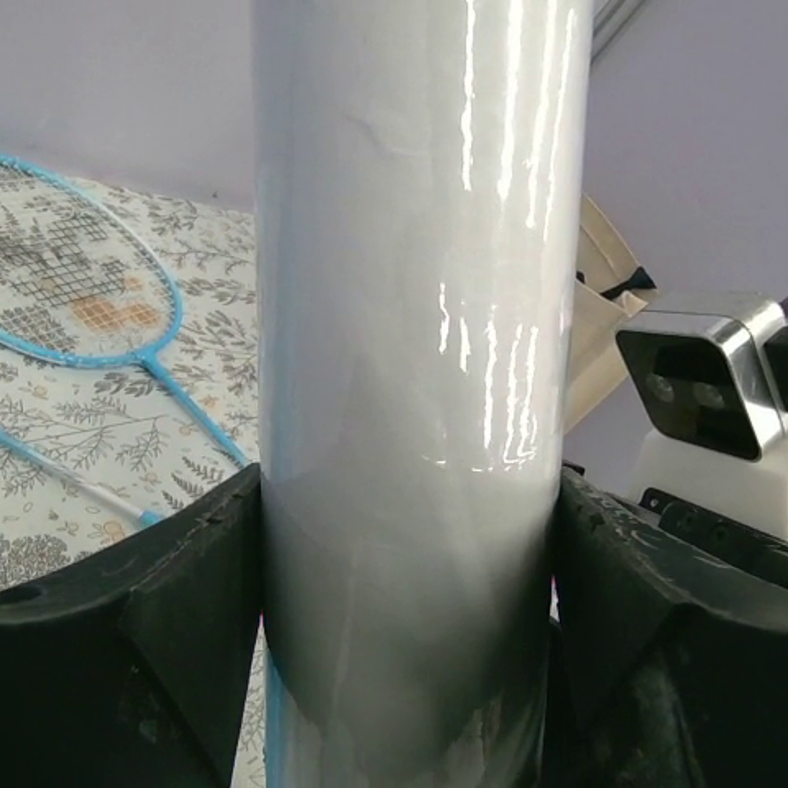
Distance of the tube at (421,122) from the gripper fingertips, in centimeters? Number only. 8.3
